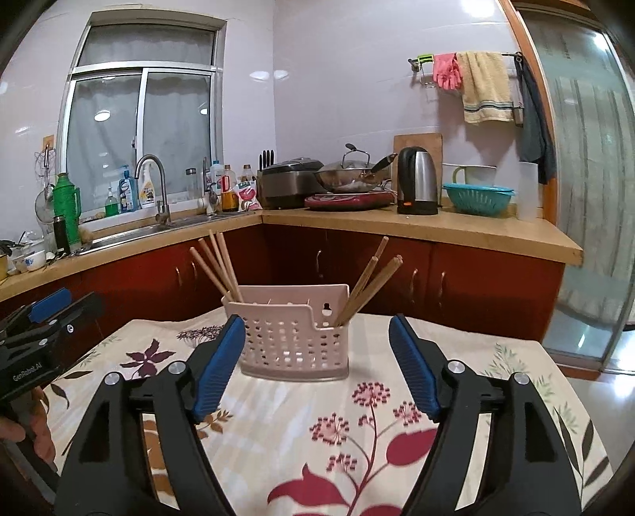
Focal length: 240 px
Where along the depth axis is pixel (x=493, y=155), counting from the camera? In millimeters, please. Close to 806 mm.
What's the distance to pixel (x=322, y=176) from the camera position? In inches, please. 39.8 in or so.
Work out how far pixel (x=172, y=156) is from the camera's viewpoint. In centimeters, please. Roughly 131.0 cm from the viewpoint.
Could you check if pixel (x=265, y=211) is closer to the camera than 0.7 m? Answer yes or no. No
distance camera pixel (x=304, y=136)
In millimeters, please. Approximately 1506 mm.
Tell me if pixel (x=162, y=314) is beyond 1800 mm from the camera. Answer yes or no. No
